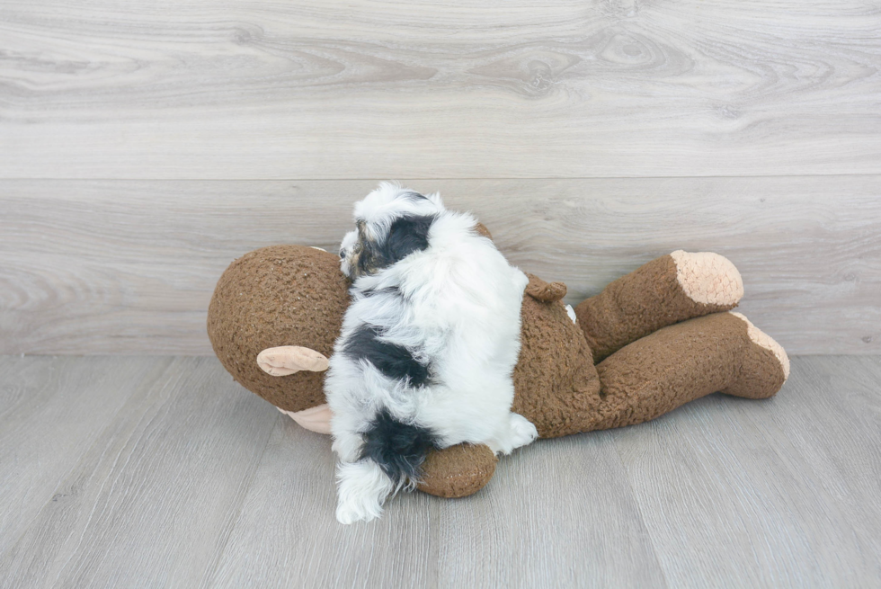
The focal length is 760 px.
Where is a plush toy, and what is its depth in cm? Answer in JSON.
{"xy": [554, 365], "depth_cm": 67.9}
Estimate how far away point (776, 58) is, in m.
0.73
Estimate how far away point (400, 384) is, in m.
0.60
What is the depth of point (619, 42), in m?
0.72
